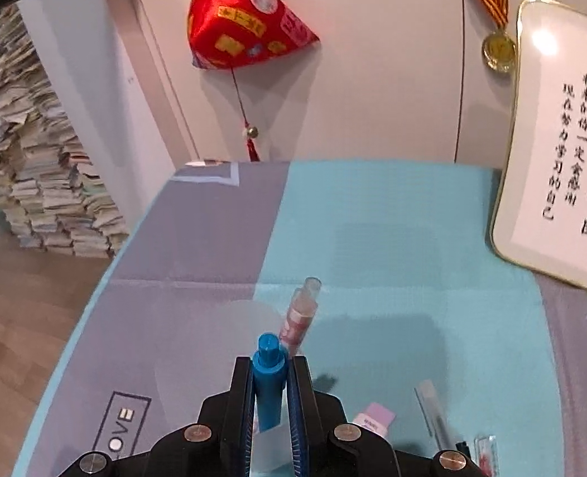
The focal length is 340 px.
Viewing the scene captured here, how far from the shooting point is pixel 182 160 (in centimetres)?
68.8

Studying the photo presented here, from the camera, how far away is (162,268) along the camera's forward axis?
0.33m

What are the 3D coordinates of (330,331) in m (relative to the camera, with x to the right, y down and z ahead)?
(0.028, 0.070, 0.253)

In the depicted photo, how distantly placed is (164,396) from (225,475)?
19.7cm

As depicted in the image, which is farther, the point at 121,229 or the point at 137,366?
the point at 121,229

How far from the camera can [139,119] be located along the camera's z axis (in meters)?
0.59

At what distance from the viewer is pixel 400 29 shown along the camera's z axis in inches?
17.40

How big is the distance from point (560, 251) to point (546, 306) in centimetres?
5.1

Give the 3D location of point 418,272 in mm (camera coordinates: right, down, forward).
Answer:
(106, 27, 279)

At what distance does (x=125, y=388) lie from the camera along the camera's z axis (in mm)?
237

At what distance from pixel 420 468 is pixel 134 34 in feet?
2.23

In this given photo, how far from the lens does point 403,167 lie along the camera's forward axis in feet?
1.27

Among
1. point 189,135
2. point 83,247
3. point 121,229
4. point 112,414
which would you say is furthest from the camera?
point 83,247

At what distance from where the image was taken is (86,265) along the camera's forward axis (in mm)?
1156

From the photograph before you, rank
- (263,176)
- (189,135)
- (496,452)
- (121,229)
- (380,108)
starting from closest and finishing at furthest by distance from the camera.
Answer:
(496,452)
(263,176)
(380,108)
(189,135)
(121,229)

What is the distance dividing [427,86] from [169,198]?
43.6 cm

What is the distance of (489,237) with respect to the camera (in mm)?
294

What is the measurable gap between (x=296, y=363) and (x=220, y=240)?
247 millimetres

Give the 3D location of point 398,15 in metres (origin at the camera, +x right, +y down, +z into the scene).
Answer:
(0.163, -0.341, 0.425)

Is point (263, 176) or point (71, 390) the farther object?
point (263, 176)

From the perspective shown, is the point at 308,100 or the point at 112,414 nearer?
the point at 112,414

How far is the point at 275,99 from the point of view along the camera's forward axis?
0.58 metres

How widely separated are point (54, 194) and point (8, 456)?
35.15 inches
